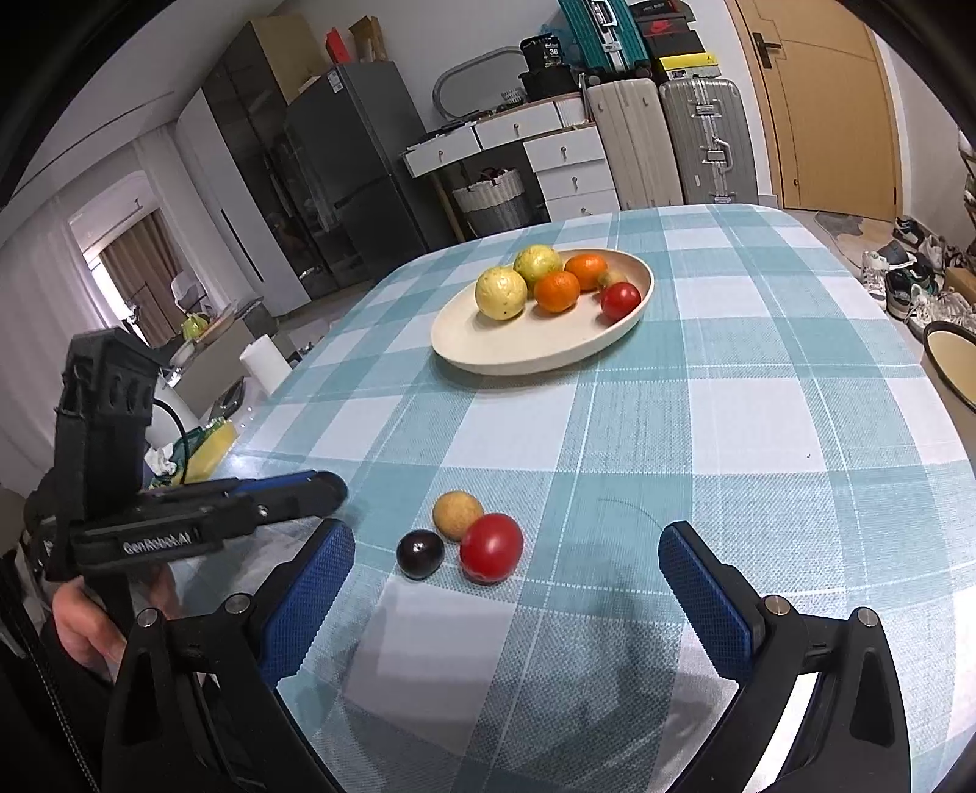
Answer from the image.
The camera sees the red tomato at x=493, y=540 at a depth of 15.4 cm.
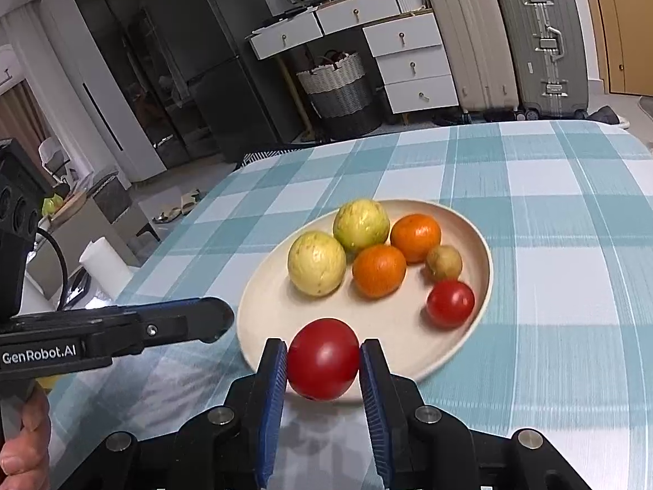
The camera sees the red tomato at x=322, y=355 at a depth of 11.5 cm.
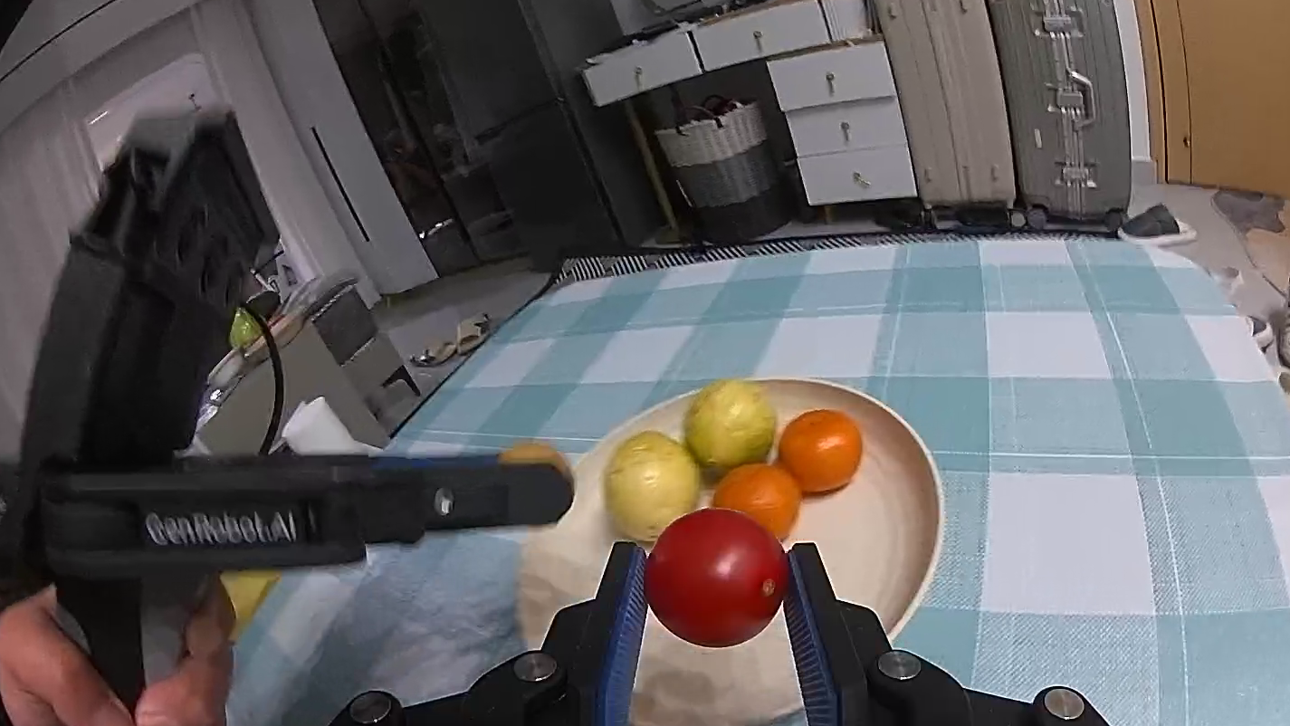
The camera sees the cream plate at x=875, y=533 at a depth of 23.2 cm.
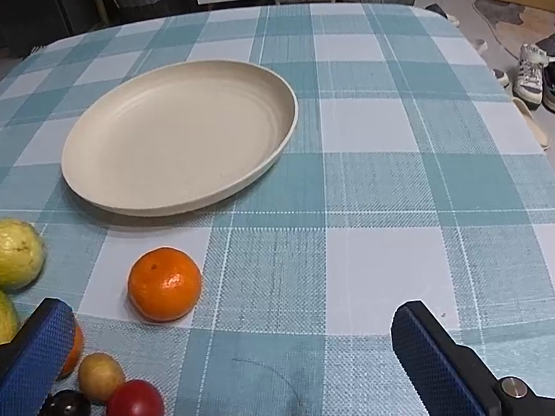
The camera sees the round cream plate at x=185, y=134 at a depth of 31.9 cm.
